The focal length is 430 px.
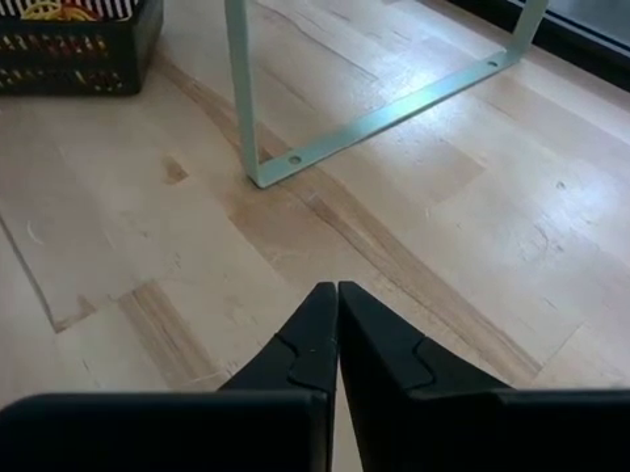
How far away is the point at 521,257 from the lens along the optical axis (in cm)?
20.4

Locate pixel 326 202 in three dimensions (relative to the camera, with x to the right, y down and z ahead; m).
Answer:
(0.006, -0.017, 0.218)

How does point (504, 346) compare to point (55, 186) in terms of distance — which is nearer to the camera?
point (504, 346)

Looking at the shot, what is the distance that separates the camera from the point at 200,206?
212 millimetres

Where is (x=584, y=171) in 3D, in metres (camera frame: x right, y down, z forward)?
(0.152, -0.037, 0.241)

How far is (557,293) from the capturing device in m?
0.193

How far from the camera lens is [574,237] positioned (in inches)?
8.36

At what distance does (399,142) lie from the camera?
0.812 feet

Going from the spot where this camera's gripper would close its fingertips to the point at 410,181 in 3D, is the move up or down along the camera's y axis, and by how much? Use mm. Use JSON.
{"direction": "up", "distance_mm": 47}

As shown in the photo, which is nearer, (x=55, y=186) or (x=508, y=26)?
(x=55, y=186)

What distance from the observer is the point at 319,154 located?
0.782 ft

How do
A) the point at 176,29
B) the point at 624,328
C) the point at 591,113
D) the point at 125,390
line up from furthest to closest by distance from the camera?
the point at 176,29
the point at 591,113
the point at 624,328
the point at 125,390

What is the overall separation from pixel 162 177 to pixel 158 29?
0.136m

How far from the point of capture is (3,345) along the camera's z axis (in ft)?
0.540

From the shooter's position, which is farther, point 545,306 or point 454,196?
point 454,196

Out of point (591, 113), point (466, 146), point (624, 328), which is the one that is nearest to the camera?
point (624, 328)

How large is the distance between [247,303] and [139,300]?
4.6cm

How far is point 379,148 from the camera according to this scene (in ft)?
0.800

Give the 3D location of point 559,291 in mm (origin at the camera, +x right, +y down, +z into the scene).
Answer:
(110, 25, 194)

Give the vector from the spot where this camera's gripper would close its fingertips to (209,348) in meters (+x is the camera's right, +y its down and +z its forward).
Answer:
(-0.050, 0.027, 0.060)

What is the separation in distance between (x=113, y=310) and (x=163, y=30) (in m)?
0.227

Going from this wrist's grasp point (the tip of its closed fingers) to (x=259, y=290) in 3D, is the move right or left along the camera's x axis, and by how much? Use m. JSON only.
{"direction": "left", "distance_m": 0.032}

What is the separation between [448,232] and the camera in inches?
8.29

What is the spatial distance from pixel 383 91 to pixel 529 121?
92 mm

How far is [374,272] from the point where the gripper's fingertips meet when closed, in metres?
0.087

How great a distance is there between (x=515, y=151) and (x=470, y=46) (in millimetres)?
112

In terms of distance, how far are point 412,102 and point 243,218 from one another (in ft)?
0.453
